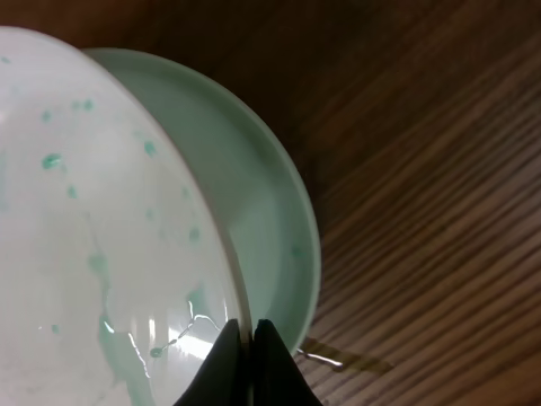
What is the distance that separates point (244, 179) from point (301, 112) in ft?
0.136

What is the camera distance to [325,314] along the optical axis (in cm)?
18.3

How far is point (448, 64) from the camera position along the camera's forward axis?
152 millimetres

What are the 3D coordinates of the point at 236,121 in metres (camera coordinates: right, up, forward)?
(-0.016, 0.038, 0.170)

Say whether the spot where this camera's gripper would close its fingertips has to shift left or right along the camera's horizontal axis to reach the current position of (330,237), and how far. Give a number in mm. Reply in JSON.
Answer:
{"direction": "right", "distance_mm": 34}

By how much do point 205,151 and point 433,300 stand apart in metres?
0.128

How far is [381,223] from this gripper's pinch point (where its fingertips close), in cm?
9.7

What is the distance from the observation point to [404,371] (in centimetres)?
18.3

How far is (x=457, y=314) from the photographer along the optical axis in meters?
0.174

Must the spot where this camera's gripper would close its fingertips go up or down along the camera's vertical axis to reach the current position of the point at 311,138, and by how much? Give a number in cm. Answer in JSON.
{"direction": "up", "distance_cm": 6.4}

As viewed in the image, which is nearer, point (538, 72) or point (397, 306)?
point (538, 72)

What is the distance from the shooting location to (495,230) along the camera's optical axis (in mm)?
164

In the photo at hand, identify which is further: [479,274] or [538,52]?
[479,274]

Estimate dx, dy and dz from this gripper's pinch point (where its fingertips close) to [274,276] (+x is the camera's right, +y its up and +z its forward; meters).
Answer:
(0.008, -0.002, 0.085)

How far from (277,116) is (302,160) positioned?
0.023m

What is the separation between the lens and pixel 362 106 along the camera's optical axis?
0.525ft

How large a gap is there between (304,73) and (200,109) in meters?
0.051

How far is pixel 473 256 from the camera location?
16.7 cm

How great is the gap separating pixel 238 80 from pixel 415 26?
0.076 meters

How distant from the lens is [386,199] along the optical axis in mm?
167

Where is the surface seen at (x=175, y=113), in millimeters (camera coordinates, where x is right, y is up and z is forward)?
(-46, 43, 174)

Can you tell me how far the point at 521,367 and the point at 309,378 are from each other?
98 mm

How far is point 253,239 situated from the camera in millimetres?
180

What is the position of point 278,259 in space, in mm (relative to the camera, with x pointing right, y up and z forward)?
(4, -28, 179)
